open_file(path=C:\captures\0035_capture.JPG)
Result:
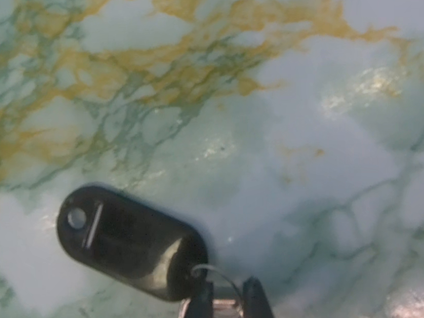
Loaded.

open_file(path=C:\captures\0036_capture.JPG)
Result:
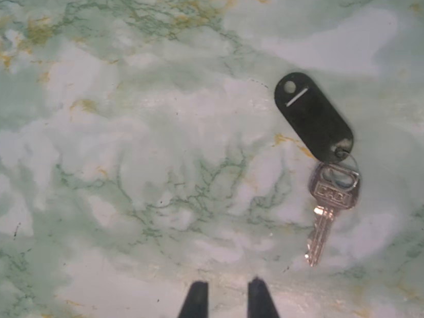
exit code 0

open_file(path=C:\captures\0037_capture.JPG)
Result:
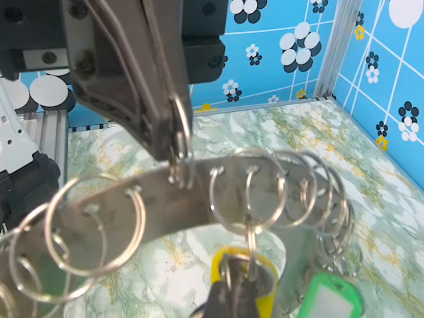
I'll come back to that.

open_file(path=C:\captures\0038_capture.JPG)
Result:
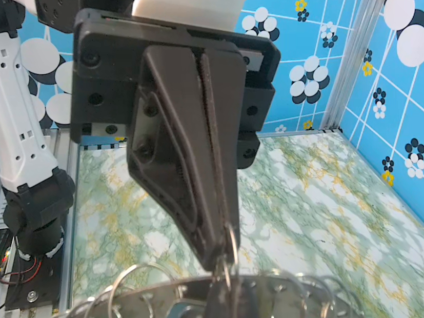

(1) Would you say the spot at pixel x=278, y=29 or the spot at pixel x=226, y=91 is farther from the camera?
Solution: the spot at pixel x=278, y=29
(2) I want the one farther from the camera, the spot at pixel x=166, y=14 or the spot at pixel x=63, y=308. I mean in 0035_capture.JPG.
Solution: the spot at pixel x=63, y=308
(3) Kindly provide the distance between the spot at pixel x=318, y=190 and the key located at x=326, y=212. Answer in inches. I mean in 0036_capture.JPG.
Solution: ~0.4 in
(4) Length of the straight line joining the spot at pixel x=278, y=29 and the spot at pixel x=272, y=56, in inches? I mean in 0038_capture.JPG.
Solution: ~28.0 in
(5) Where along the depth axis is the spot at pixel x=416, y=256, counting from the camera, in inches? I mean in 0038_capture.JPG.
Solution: ~27.4 in
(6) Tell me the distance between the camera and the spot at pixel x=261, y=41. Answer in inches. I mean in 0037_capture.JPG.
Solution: ~32.7 in
